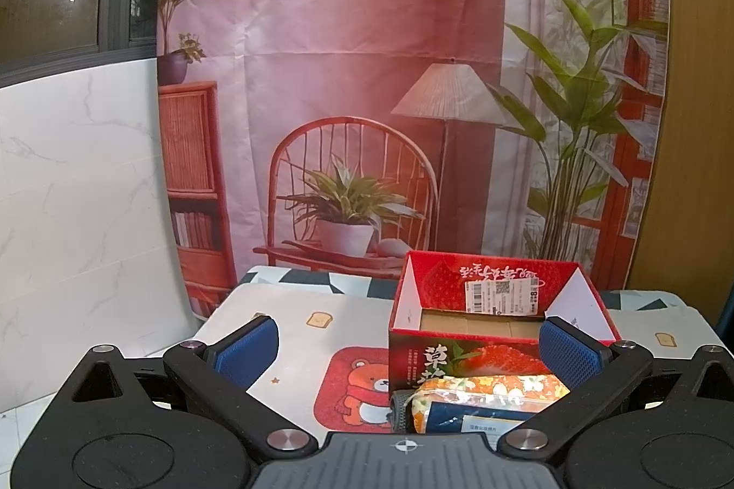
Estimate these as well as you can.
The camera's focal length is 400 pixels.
The estimated length of the white shipping label seen at (497, 297) is 131 mm.
Out of the white shipping label seen at (497, 297) and the red strawberry-print cardboard box seen at (475, 341), the one further from the camera is the white shipping label.
As the crow flies, the white shipping label seen at (497, 297) to the red strawberry-print cardboard box seen at (475, 341) is 235 mm.
